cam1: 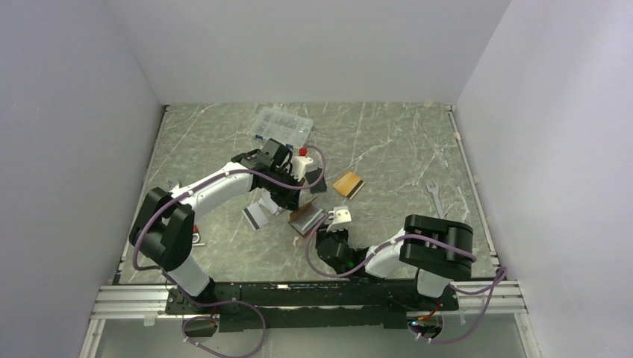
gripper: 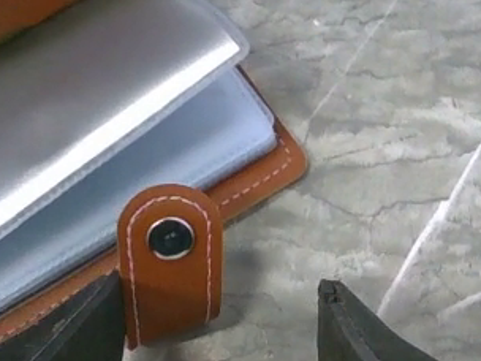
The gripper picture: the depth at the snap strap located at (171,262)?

0.144 m

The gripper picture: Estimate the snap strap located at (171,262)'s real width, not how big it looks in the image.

0.022 m

